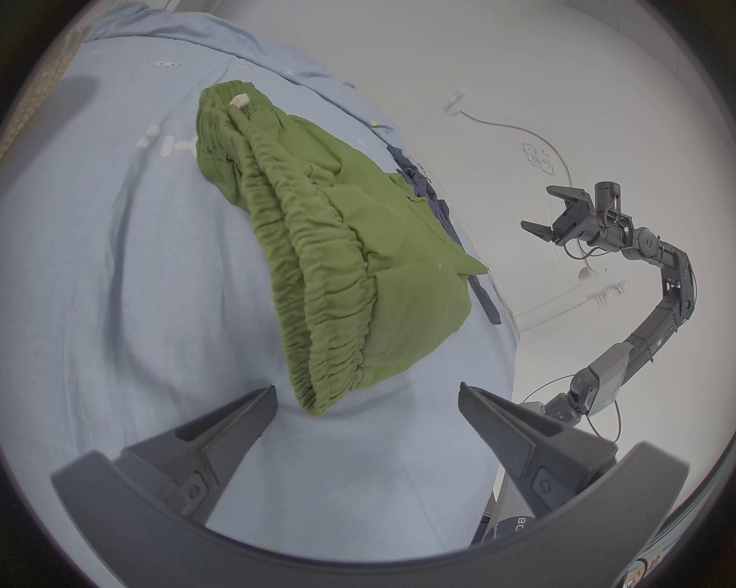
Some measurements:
Need to know the nearer one: the spot at pixel (531,282) or the spot at pixel (267,151).
The spot at pixel (267,151).
In this image, is the spot at pixel (205,156) over 3 centimeters away from the camera?
Yes.
Find the depth of the spot at pixel (530,330). Round it.
Around 72 centimeters.
What is the depth value of the spot at pixel (385,270)? Round it.
Around 8 centimeters.
What distance is the spot at pixel (478,343) from the camera at? Round it.
Around 32 centimeters.
depth of the spot at pixel (342,235)
Round it.
Around 7 centimeters.
